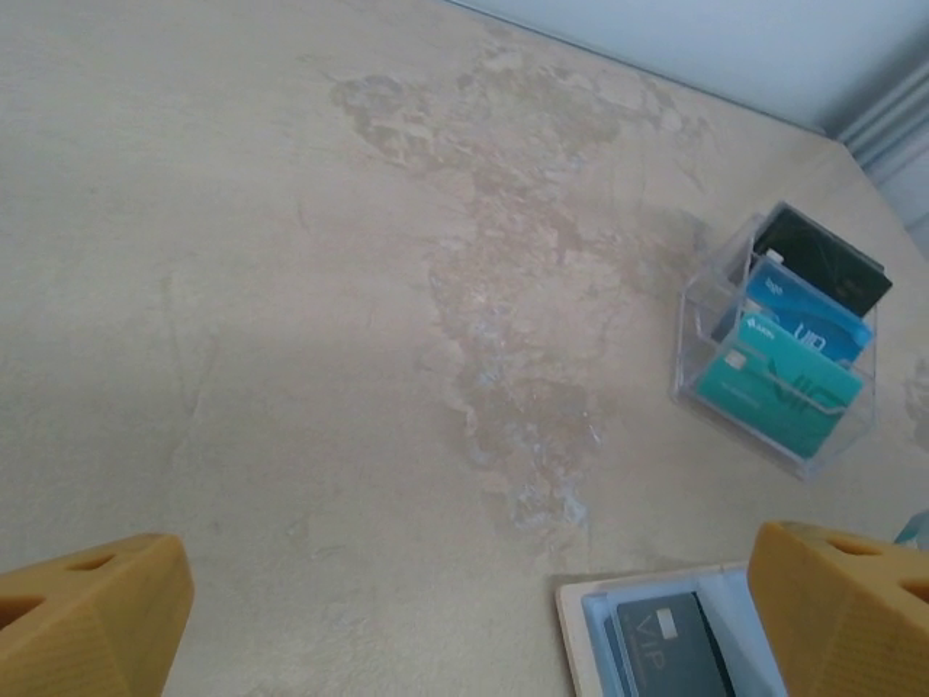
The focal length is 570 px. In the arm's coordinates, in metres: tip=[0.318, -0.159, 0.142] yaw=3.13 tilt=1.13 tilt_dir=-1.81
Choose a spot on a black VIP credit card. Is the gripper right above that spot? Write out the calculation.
Black VIP credit card: at (672, 649)
Spot straight below the gripper: (300, 646)
Gap right in the image ~ 0.150 m
Gap up in the image ~ 0.006 m
Image right, in the arm's axes = (cos(yaw), sin(yaw)) = (cos(3.13), sin(3.13)) = (-1.000, 0.012)
Image up, in the arm's axes = (-sin(yaw), cos(yaw)) = (-0.012, -1.000)
Move = gap right * image right + gap up * image up = 0.150 * (-1.000, 0.012) + 0.006 * (-0.012, -1.000) = (-0.150, -0.004) m
Target = tip + move = (0.318, -0.159) + (-0.150, -0.004) = (0.168, -0.163) m
Distance to move = sqrt((-0.150)**2 + (-0.004)**2) = 0.150 m
Lined up (within 0.02 m)? 0.150 >= 0.02, so no
